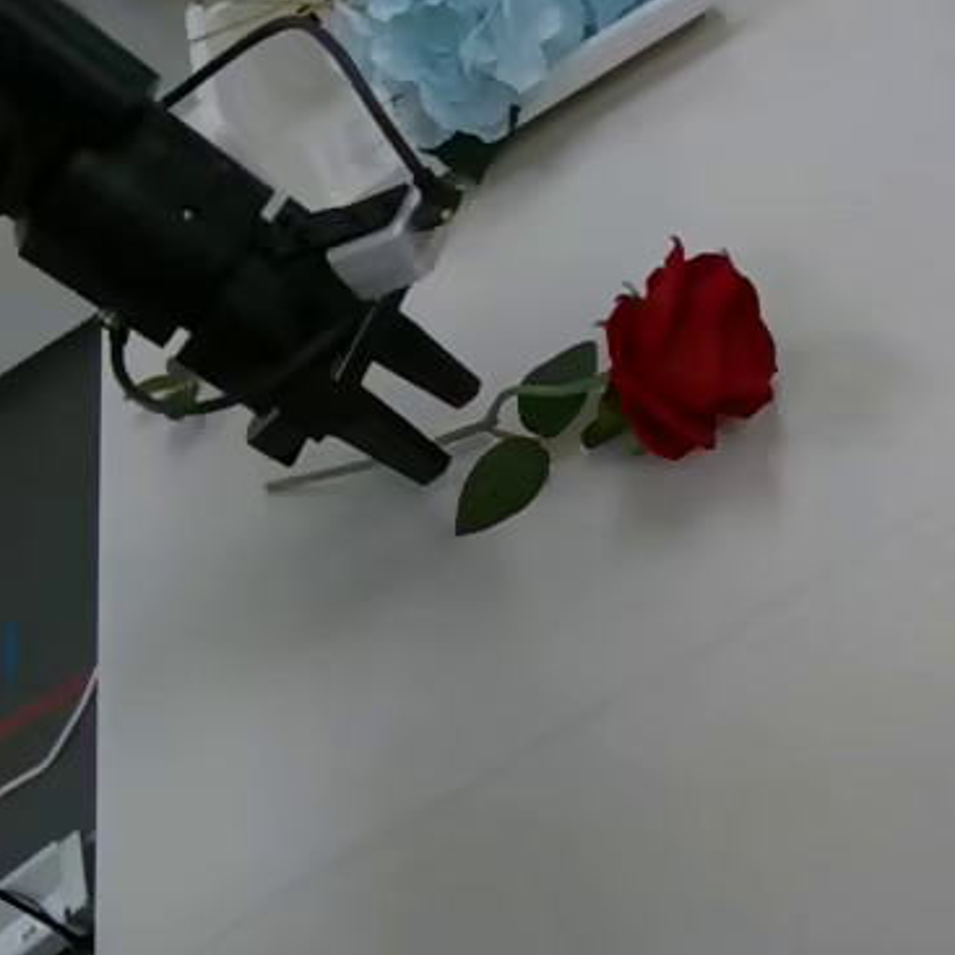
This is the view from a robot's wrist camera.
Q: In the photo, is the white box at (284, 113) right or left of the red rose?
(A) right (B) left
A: (B) left
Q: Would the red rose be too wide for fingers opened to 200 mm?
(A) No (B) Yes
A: (A) No
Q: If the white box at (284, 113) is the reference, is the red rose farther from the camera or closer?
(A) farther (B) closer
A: (B) closer
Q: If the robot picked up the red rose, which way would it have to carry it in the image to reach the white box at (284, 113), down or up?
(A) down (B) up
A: (B) up
